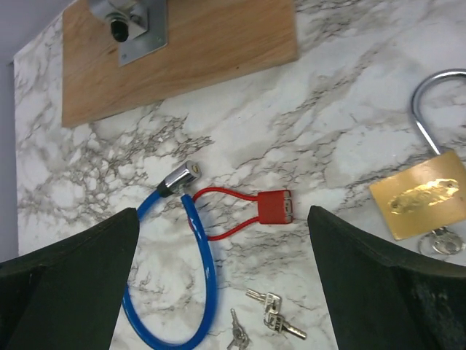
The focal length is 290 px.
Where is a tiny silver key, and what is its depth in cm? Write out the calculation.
Location: (271, 300)
Opposite edges: (251, 298), (280, 305)
Size in pixels = √((280 − 251)² + (305 − 298)²) = 30 px
True size ≈ 3.3 cm
Depth = focal length × true size / size in pixels = 290 × 3.3 / 30 = 31.9 cm
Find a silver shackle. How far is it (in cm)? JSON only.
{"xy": [448, 74], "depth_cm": 22.5}
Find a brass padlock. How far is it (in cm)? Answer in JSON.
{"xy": [421, 200], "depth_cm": 21.9}
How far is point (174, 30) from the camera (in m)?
0.37
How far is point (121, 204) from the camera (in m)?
0.44
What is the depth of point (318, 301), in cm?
27.5
